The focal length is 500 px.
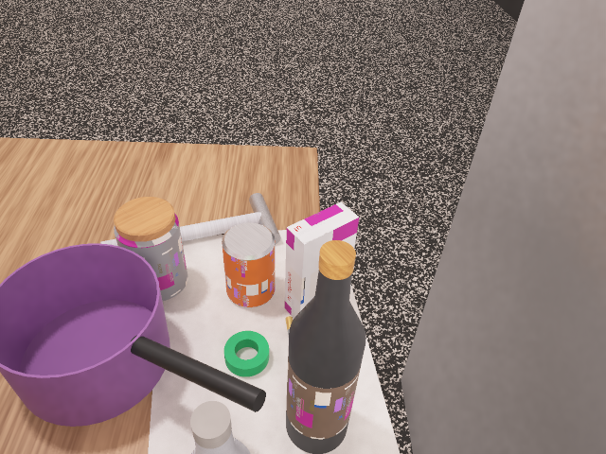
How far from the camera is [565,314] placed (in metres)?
0.723

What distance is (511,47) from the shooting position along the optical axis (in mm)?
924

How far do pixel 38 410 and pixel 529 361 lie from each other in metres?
0.720

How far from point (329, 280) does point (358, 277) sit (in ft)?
5.456

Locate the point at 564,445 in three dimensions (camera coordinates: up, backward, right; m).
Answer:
(-0.311, -0.717, 0.372)

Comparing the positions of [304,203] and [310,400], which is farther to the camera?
[304,203]

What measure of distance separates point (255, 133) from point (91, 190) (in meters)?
1.945

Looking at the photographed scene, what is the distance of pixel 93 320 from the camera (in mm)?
716

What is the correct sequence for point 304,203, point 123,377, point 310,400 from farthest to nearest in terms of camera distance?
point 304,203, point 123,377, point 310,400

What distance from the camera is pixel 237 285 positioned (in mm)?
714

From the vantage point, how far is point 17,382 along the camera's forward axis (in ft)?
1.789

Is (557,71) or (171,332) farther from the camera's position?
(557,71)

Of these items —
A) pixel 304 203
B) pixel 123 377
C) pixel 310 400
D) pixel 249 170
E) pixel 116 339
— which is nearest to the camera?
pixel 310 400

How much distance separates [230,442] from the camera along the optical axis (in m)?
0.397

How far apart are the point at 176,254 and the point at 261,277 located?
0.408 feet

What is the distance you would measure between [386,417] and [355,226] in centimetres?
24.4

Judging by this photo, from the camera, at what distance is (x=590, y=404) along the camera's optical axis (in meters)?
0.660

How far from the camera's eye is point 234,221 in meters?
0.850

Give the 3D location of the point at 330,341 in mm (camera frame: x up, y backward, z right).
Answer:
(-104, -458, 25)

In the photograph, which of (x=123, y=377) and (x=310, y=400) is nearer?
(x=310, y=400)

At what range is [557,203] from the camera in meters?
0.754

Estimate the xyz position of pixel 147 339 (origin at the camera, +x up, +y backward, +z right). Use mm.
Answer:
(-126, -567, -175)

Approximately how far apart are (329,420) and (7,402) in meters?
0.406
